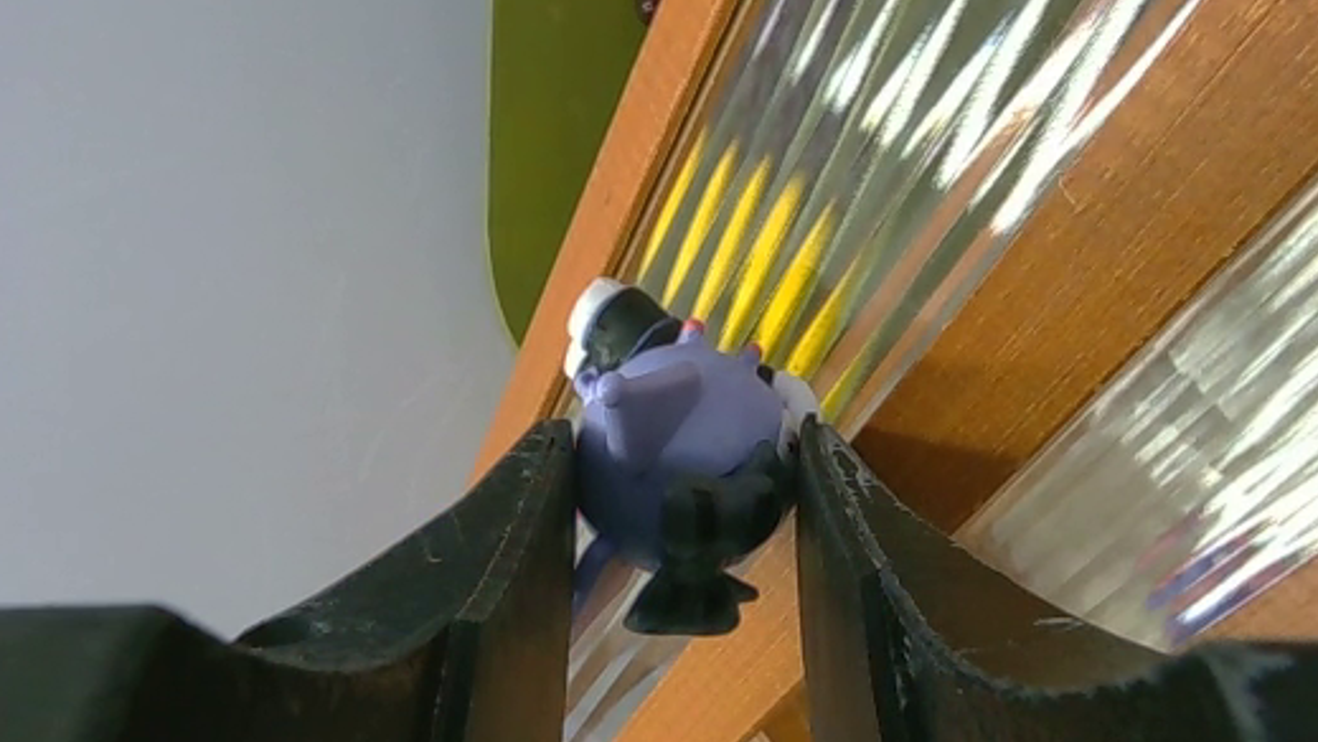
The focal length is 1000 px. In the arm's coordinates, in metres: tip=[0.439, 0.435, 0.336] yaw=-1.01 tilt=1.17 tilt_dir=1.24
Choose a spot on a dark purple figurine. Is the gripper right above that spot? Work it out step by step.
Dark purple figurine: pixel (686, 438)
Going straight down, the gripper lands at: (811, 430)
Offset right in the picture ≈ 0.014 m (measured parallel to the ground, though from here the point appears left of the landing spot)
Offset up in the picture ≈ 0.004 m
Picture right, in the arm's axes = (cos(yaw), sin(yaw)) = (cos(-1.01), sin(-1.01)) = (0.532, -0.847)
Picture up, in the arm's axes = (-sin(yaw), cos(yaw)) = (0.847, 0.532)
Move = offset right · picture right + offset up · picture up = 0.014 · (0.532, -0.847) + 0.004 · (0.847, 0.532) = (0.011, -0.010) m
Goal = tip + move = (0.439, 0.435) + (0.011, -0.010) = (0.450, 0.425) m
Distance to move = √(0.011² + (-0.010)²) = 0.015 m
Lined up (within 0.02 m)? 0.015 < 0.02, so yes
